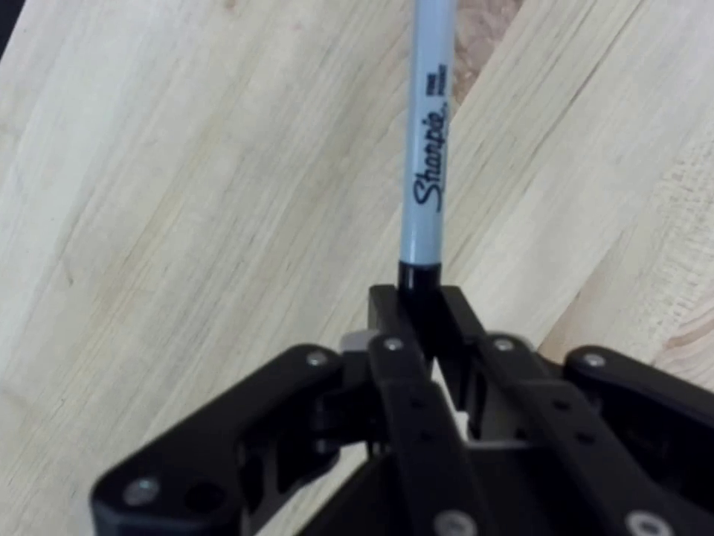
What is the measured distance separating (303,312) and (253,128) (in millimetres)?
87

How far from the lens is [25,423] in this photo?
0.901ft

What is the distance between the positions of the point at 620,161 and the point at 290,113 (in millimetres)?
140

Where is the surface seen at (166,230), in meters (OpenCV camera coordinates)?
(-0.090, -0.018, 0.253)

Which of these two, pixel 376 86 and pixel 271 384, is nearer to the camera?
pixel 271 384

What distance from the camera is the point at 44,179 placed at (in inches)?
9.97

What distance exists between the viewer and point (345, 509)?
0.271 ft

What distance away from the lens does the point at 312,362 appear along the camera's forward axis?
11.7cm

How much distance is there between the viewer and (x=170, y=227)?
0.827ft

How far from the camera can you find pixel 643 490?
0.077 metres

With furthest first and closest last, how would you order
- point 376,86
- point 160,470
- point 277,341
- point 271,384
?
point 277,341, point 376,86, point 271,384, point 160,470

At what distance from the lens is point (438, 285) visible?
163mm

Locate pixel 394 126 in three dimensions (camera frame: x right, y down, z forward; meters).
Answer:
(0.016, -0.061, 0.237)

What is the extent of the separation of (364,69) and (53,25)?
145 millimetres

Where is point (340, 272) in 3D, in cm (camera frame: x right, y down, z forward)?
(-0.8, 0.2, 24.9)

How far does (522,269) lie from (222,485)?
18.7 centimetres

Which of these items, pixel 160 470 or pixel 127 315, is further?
pixel 127 315

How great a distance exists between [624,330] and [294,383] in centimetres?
18.5

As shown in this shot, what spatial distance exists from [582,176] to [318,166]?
112 mm

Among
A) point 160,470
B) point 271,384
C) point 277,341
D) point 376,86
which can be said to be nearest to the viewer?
point 160,470

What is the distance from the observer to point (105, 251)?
25.6cm

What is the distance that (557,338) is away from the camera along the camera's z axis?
24.7cm
